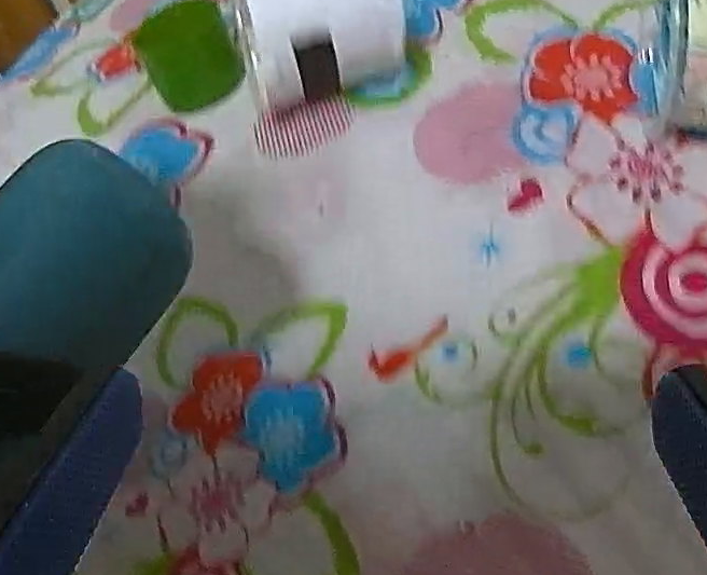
- the surface at (x=59, y=178) to the surface at (x=466, y=371) straight line (cm): 13
- distance the surface at (x=128, y=216) to the surface at (x=585, y=381) (cm): 14
- depth reading for the surface at (x=597, y=137) (cm): 25
- depth to the surface at (x=466, y=371) (cm): 21
- lens-to-surface at (x=59, y=178) distance (cm): 16
- depth difference (the surface at (x=585, y=381) farther than the surface at (x=567, y=542)) (cm): 3
